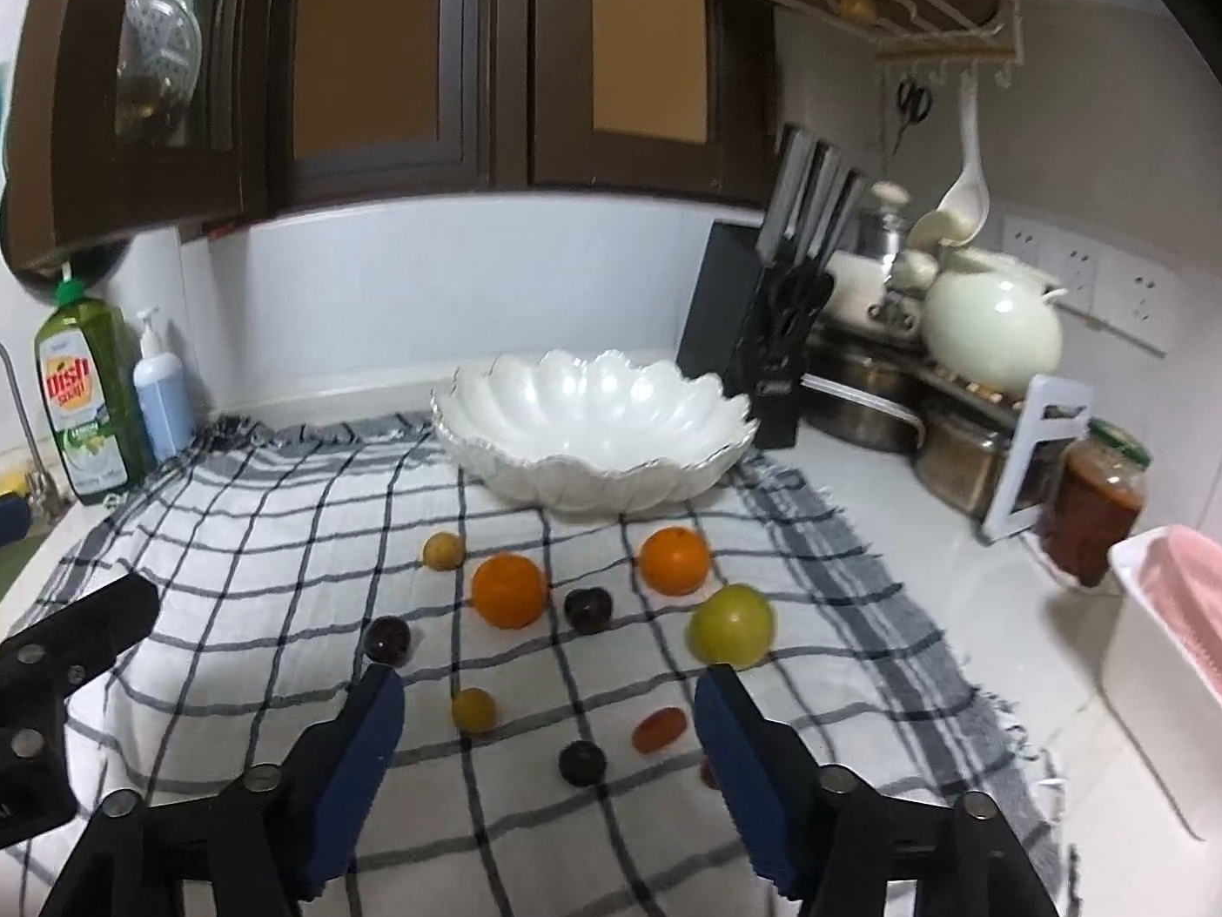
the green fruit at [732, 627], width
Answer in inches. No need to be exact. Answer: Approximately 2in.
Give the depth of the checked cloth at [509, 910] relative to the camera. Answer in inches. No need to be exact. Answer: That's 7in.
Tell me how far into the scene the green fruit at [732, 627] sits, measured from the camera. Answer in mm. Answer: Its depth is about 268mm.
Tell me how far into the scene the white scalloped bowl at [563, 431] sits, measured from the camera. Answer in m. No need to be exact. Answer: I'd say 0.55m.
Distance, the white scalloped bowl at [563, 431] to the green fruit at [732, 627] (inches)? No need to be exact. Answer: They're about 13in apart.
